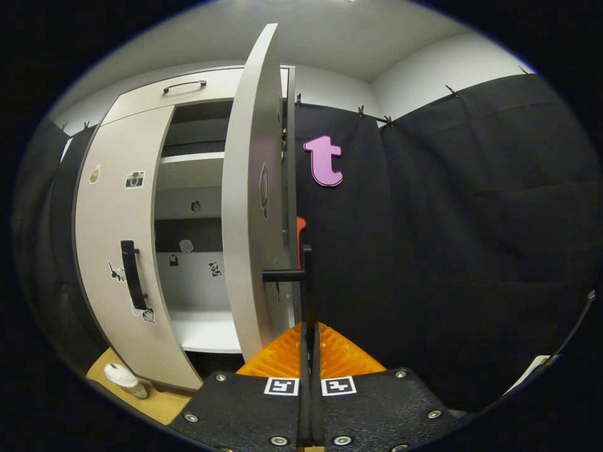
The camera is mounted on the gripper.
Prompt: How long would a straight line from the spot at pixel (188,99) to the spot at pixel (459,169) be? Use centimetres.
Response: 86 centimetres

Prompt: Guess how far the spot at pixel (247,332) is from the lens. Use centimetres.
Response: 14 centimetres

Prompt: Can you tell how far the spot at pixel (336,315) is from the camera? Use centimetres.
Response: 77 centimetres

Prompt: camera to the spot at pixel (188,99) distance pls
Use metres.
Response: 0.26 metres

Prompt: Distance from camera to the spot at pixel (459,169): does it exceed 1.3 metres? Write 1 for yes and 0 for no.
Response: 0

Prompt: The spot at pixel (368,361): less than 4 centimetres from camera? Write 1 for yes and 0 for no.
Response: 0

